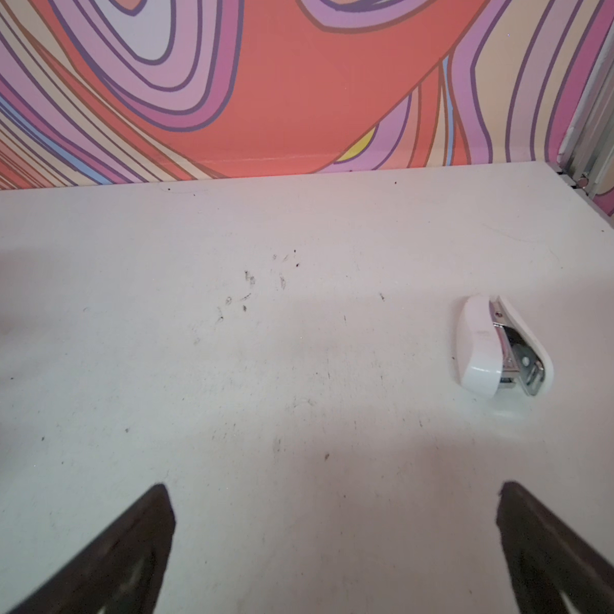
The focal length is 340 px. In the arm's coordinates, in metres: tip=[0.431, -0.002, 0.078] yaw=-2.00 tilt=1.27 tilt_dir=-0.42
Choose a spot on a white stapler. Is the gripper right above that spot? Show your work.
White stapler: at (498, 346)
Going straight down, the gripper lands at: (331, 562)
Offset right in the picture ≈ 0.089 m
Offset up in the picture ≈ 0.080 m
Picture right, in the arm's axes = (cos(yaw), sin(yaw)) = (cos(-2.00), sin(-2.00)) = (-0.416, -0.909)
Picture up, in the arm's axes = (-sin(yaw), cos(yaw)) = (0.909, -0.416)
Move = offset right · picture right + offset up · picture up = 0.089 · (-0.416, -0.909) + 0.080 · (0.909, -0.416) = (0.036, -0.114) m
Goal = tip + move = (0.431, -0.002) + (0.036, -0.114) = (0.467, -0.116) m
Distance to move = √(0.036² + (-0.114)²) = 0.120 m
Lined up (within 0.02 m)? 0.120 ≥ 0.02, so no
